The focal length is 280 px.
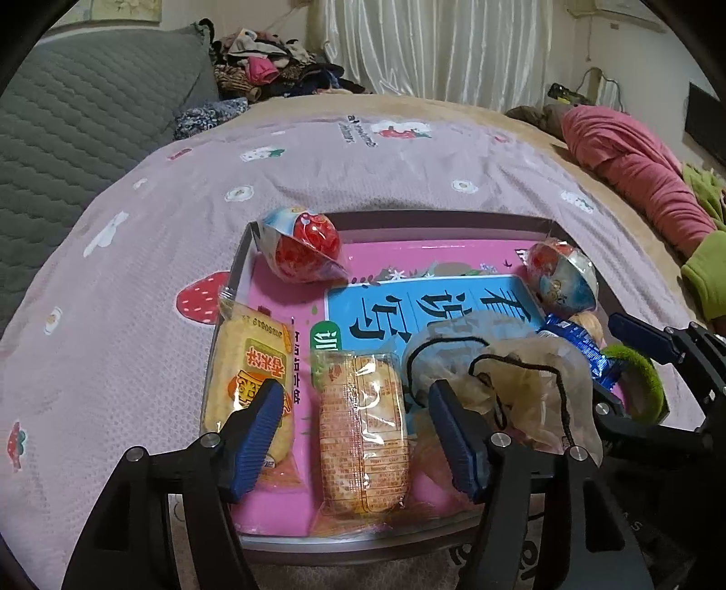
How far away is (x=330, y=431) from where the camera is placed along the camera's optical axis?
117 millimetres

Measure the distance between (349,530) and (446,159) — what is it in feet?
1.477

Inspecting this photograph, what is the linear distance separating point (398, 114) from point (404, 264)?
0.718 metres

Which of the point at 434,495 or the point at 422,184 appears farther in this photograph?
the point at 422,184

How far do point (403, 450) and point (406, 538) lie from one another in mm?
48

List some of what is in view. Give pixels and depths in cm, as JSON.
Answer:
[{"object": "pink tray", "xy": [291, 295], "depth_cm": 20.0}, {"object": "lilac bedspread", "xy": [136, 282], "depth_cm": 20.4}, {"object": "cracker packet", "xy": [363, 431], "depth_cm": 11.5}]

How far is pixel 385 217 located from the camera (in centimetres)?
22.7

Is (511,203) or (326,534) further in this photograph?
(511,203)

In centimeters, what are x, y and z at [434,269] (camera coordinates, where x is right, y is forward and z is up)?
(6.1, 21.9, 3.3)

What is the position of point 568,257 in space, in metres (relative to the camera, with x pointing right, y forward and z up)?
(0.157, 0.164, 0.040)

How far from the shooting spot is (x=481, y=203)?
0.283m

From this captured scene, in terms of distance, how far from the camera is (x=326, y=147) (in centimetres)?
39.0

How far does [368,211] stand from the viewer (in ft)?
0.731

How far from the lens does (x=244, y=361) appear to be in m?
0.126

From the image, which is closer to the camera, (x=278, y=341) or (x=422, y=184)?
(x=278, y=341)

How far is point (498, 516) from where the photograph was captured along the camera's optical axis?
44mm

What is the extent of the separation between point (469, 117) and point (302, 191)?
862 mm

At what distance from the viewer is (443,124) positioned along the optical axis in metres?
0.571
